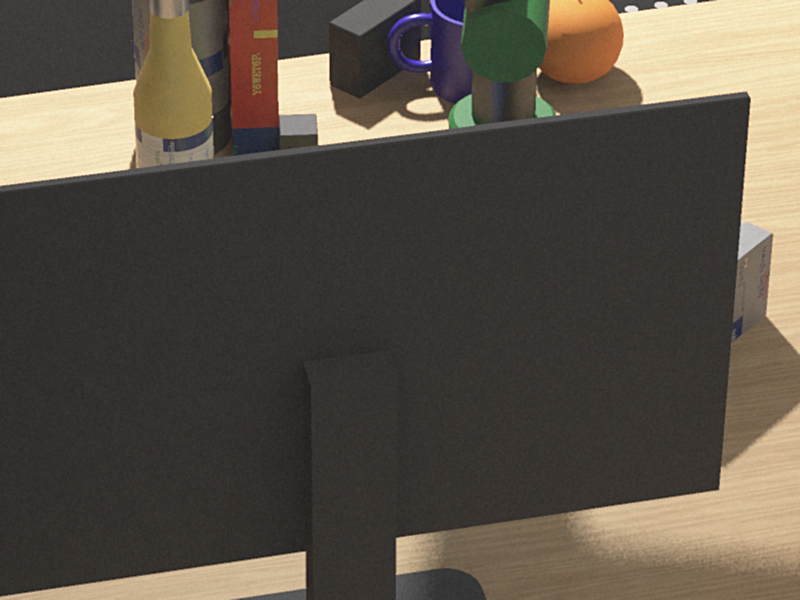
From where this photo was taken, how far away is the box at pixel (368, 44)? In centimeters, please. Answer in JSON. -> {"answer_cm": 288}
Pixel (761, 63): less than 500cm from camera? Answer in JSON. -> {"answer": true}
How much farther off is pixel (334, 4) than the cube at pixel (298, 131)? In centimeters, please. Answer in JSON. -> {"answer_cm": 143}
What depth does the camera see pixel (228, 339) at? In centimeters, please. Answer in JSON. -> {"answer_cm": 215}
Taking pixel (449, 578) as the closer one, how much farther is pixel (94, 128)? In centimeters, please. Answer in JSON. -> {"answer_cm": 45}
